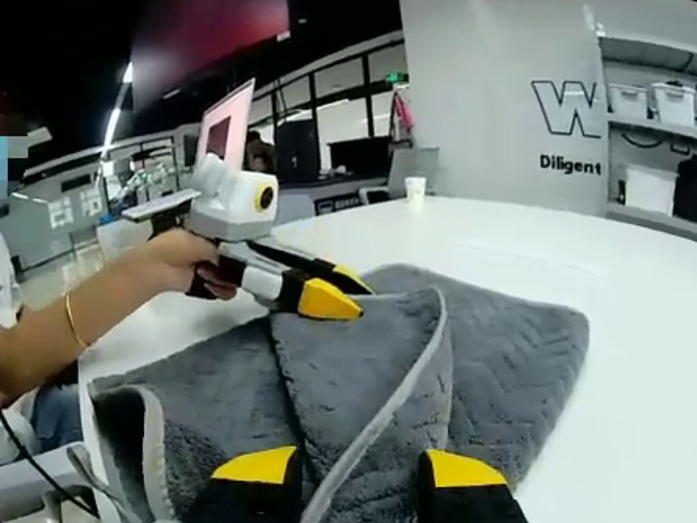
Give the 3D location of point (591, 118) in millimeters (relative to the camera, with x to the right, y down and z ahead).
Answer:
(1894, -1213, 1911)

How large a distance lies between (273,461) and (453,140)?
2.992 m

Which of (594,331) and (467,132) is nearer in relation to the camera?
(594,331)

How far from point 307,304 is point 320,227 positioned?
532 millimetres

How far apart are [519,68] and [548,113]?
1.522 feet

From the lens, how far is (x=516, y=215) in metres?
0.832

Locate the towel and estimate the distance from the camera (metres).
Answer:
(505, 349), 0.215 metres

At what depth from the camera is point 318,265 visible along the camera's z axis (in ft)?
1.058

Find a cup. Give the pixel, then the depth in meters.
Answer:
(412,188), 1.074 meters

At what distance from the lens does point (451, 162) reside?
2757mm

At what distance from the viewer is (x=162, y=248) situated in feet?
0.903

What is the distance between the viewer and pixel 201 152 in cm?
86.9

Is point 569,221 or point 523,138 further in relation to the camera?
point 523,138

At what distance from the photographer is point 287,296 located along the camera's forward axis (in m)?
0.264

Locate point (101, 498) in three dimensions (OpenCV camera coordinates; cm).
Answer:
(-14.8, 13.2, 11.3)

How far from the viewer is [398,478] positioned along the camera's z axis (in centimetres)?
10.8

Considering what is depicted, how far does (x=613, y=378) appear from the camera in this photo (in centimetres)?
17.9

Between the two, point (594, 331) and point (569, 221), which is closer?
point (594, 331)

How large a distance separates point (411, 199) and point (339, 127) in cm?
369.8
